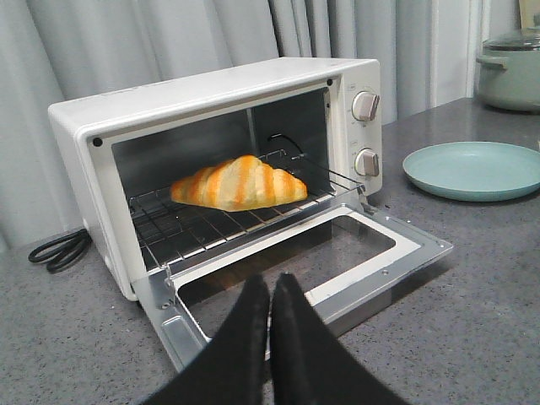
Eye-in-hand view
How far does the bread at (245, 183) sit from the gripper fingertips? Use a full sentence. The gap from the gripper tips to the bread at (245, 183) is around 32.0 cm.
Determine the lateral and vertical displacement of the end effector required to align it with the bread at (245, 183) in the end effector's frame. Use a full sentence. To center the bread at (245, 183) on the tool axis, the gripper moves 2.2 cm to the left and 7.8 cm down.
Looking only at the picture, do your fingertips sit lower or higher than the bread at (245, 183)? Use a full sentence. In the picture, the fingertips appear lower than the bread at (245, 183).
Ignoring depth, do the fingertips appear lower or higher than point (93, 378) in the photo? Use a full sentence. The fingertips are higher in the photo.
